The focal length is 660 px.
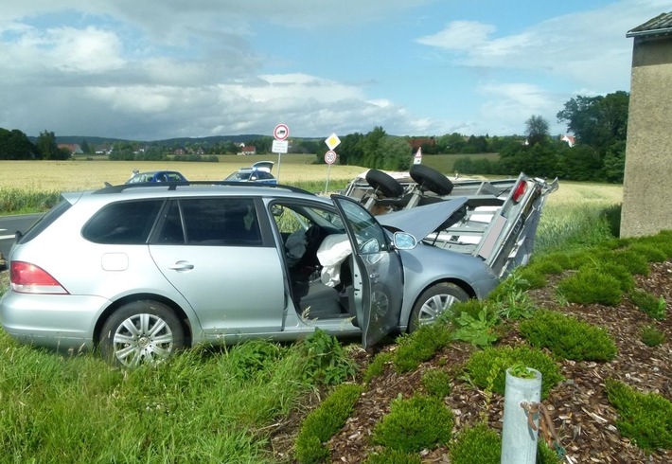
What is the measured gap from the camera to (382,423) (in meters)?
3.59

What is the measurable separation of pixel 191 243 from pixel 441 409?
2693 millimetres

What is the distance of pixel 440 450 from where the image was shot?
3.36 metres

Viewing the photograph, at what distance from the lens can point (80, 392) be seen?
4215 millimetres

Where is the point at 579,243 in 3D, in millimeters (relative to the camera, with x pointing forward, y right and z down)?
(13195, 4883, 237)

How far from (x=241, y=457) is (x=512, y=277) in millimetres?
2710

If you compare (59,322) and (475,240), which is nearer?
(59,322)

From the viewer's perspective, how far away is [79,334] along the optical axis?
505 cm

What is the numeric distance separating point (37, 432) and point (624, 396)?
3269 mm

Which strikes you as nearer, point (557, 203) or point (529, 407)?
point (529, 407)

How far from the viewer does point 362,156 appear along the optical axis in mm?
78875

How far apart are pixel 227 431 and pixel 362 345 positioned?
158cm

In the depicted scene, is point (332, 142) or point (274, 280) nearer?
point (274, 280)

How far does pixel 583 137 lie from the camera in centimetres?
4456

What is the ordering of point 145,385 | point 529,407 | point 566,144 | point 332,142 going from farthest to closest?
point 566,144, point 332,142, point 145,385, point 529,407

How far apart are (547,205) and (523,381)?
1791 cm

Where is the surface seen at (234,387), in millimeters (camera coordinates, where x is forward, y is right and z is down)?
(4457, -689, 1054)

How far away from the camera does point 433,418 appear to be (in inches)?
138

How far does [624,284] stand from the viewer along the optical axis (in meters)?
5.41

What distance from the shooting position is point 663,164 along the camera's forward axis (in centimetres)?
1328

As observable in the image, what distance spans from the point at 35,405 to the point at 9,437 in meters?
0.40

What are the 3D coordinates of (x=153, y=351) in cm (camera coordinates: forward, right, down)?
(514, -142, 93)

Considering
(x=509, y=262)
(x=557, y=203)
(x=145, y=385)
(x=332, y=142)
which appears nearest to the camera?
(x=145, y=385)
